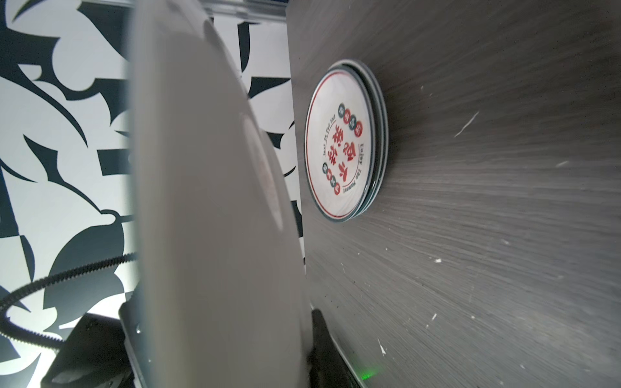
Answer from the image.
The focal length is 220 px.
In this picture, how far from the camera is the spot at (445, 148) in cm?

About 18.9 centimetres.

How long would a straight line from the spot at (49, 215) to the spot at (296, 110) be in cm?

About 60.2 centimetres.

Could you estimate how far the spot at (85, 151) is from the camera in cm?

About 49.1 centimetres.

